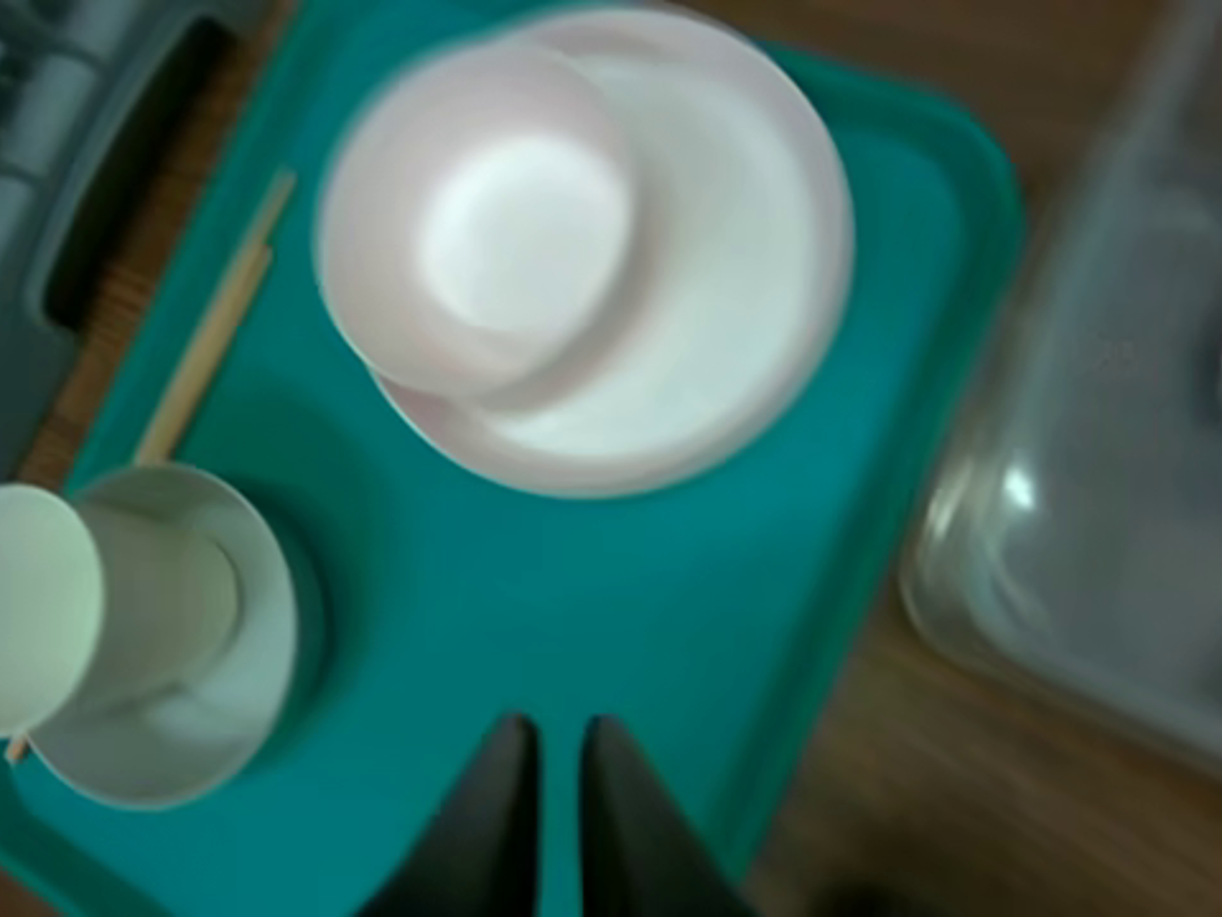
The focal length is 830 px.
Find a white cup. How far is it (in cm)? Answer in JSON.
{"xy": [72, 599], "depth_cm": 24.7}
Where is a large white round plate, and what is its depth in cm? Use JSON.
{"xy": [691, 370], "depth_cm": 29.4}
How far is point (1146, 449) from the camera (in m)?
0.266
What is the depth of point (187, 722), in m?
0.327
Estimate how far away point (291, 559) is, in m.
0.310
